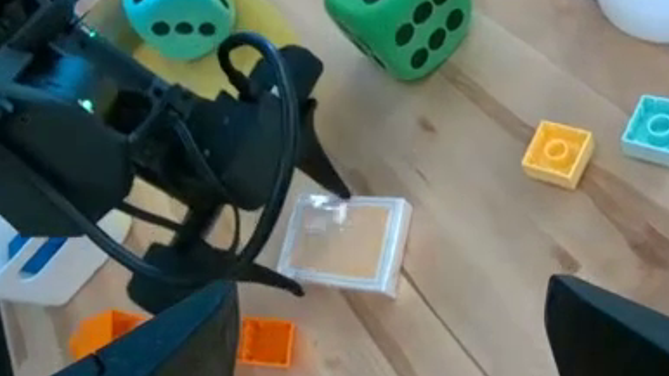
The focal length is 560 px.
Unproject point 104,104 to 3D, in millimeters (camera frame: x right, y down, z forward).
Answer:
(-108, -39, 272)

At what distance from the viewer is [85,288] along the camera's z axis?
0.54 metres

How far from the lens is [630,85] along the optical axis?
0.36 metres

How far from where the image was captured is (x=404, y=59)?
409mm

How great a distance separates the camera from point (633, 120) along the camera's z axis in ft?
1.06

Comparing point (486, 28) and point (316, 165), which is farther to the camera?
point (486, 28)

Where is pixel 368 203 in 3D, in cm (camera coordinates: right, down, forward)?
(2.5, 1.2, 40.6)

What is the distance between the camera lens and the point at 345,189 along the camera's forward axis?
1.323 ft

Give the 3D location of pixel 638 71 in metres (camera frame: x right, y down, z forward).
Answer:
(0.194, -0.074, 0.357)

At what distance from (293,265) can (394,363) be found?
10.3 centimetres

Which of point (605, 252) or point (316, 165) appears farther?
point (316, 165)

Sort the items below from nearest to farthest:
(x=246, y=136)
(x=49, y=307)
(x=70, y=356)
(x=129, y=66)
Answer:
(x=246, y=136) < (x=129, y=66) < (x=70, y=356) < (x=49, y=307)

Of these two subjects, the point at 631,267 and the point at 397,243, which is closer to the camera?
the point at 631,267

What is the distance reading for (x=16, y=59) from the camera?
0.833 ft

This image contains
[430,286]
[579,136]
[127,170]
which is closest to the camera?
[127,170]

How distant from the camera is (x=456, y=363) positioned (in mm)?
342

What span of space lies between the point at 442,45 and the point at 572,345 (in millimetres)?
355

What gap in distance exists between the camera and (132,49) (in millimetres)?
658

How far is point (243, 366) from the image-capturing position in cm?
41.9

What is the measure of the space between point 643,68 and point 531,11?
9.6 centimetres

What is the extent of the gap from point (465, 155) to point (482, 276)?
0.09m

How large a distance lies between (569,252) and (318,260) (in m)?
0.17

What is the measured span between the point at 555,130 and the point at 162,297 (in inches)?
9.94
